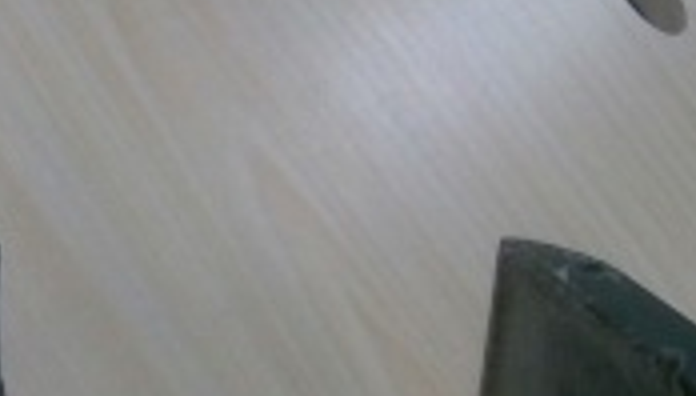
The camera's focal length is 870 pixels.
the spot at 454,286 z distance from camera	0.271 meters.
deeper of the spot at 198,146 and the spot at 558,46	The spot at 558,46.
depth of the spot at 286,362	0.219 meters.
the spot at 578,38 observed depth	0.386 meters.
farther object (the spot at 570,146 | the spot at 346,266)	The spot at 570,146.
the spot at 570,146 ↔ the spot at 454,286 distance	0.100 meters.
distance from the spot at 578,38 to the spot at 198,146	0.209 meters.
